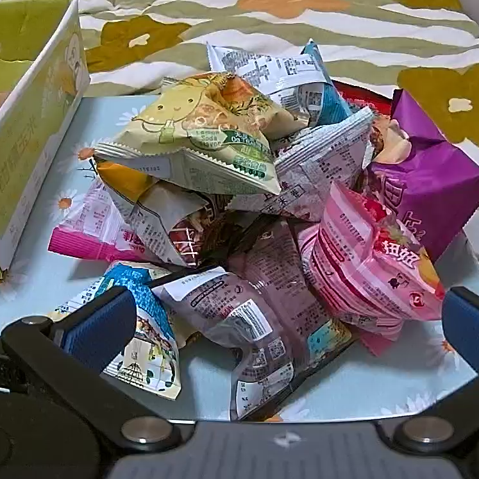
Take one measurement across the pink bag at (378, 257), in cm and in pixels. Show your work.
Real size ≈ 6.7 cm
Edges: (327, 304), (407, 231)
Size in pixels = sqrt((407 - 327)^2 + (304 - 231)^2) = 108 px
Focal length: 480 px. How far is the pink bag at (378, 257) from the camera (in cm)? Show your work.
Distance from the camera = focal length * real size / size in pixels = 480 * 6.7 / 108 = 29.8 cm
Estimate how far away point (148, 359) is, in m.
0.26
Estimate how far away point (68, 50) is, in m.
0.45
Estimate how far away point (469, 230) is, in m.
0.71
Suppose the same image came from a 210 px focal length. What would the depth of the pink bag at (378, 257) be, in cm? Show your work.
Distance from the camera = focal length * real size / size in pixels = 210 * 6.7 / 108 = 13.0 cm
